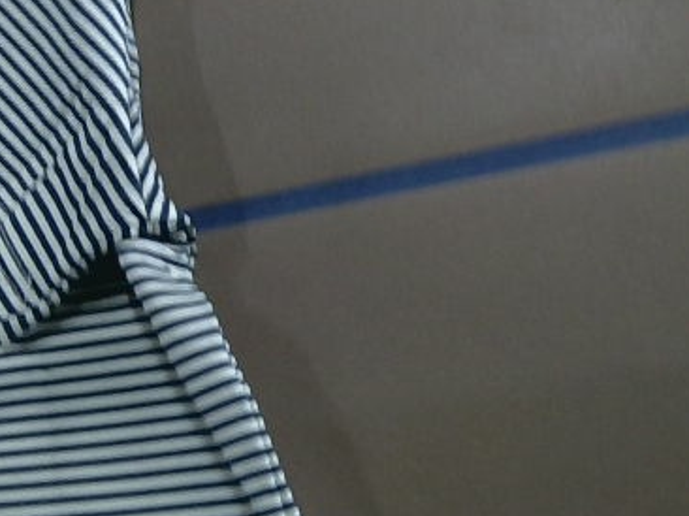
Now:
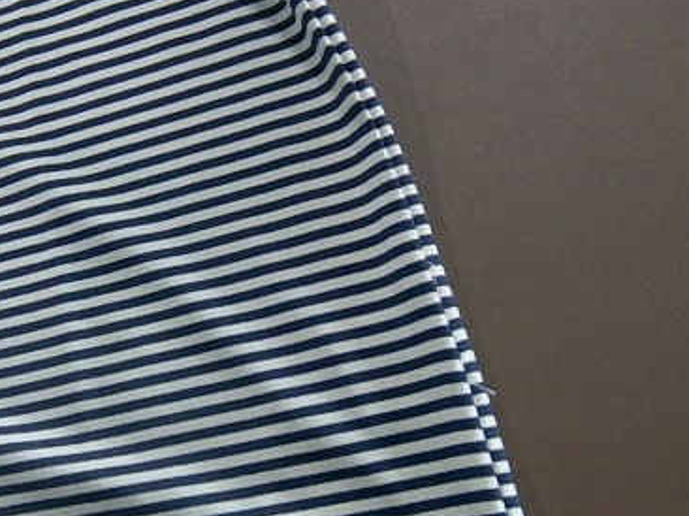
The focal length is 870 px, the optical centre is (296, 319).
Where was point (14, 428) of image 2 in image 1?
out of view
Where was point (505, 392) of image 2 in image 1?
out of view
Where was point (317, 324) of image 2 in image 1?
out of view
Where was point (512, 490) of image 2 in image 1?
out of view
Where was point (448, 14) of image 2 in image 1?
out of view
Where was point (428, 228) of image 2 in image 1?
out of view
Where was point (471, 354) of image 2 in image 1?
out of view
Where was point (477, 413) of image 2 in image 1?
out of view
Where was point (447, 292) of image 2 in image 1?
out of view
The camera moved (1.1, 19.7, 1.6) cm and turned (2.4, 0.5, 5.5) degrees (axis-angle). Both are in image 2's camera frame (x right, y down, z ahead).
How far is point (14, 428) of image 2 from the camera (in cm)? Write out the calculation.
Match in image 1: out of view, so can't triangulate
Depth by eye ≈ 27.0 cm
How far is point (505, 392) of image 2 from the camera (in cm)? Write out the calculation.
Match in image 1: out of view, so can't triangulate
Depth by eye ≈ 24.1 cm
